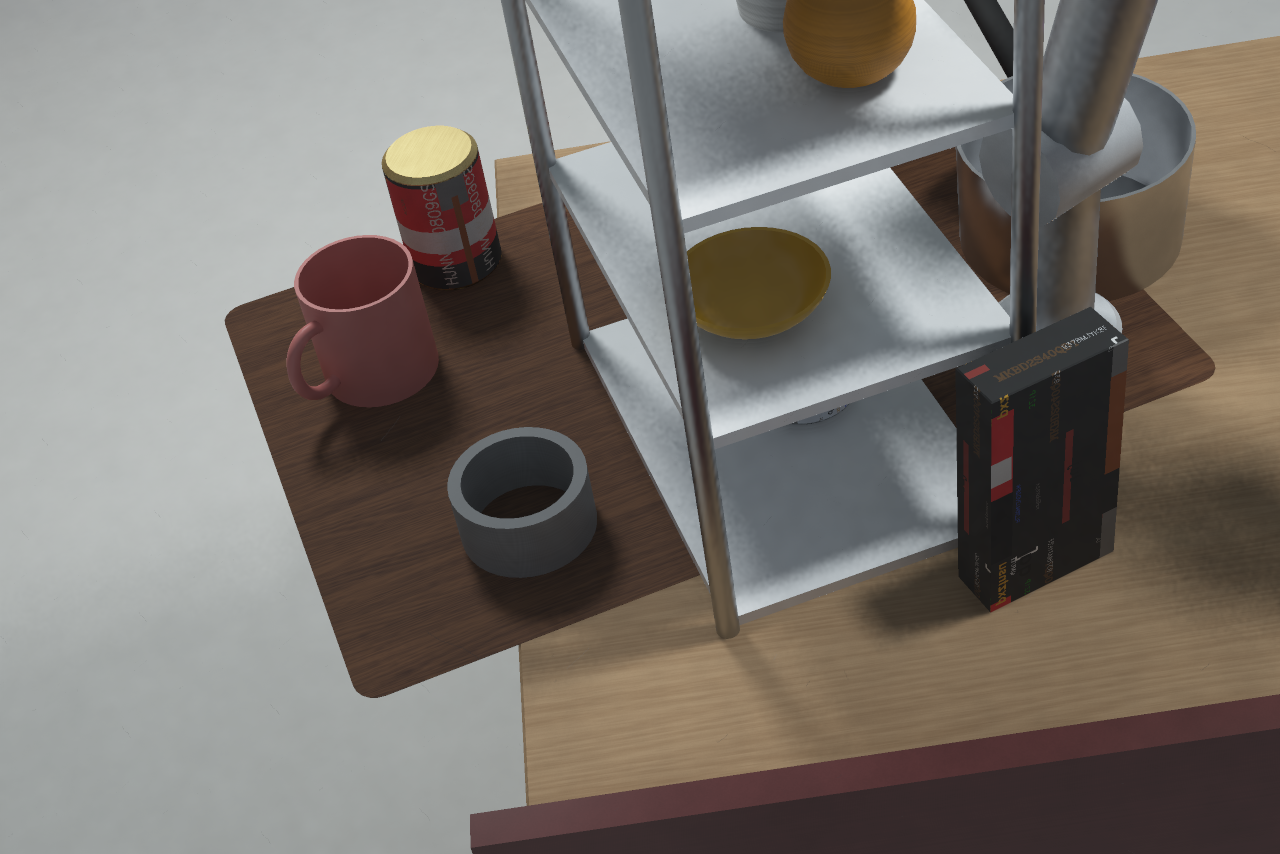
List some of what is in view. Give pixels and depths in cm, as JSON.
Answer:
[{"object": "mug", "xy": [368, 337], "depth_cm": 131.8}, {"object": "can", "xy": [442, 206], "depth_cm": 139.1}]

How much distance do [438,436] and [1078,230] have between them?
18.50 inches

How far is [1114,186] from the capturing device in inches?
56.37

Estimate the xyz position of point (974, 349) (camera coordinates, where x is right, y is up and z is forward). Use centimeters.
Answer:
(19.6, 4.5, 108.1)

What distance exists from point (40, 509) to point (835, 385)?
143.9cm

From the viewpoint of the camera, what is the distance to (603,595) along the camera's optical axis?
120.3 cm

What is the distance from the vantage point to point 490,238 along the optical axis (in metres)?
1.440

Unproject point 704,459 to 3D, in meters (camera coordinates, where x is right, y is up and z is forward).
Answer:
(0.037, -0.019, 1.053)

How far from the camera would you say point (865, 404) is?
4.221 feet

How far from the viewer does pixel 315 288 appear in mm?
1364

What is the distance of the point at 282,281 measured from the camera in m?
2.499

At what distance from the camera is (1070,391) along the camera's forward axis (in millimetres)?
1054

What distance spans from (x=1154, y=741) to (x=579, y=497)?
1.411 ft

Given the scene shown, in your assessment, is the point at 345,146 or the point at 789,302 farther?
the point at 345,146

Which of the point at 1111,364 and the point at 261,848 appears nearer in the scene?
the point at 1111,364

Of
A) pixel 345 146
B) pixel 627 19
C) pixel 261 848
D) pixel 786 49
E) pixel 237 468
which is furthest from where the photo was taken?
pixel 345 146

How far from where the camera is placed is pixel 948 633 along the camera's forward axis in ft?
3.756

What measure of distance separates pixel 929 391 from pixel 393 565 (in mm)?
389
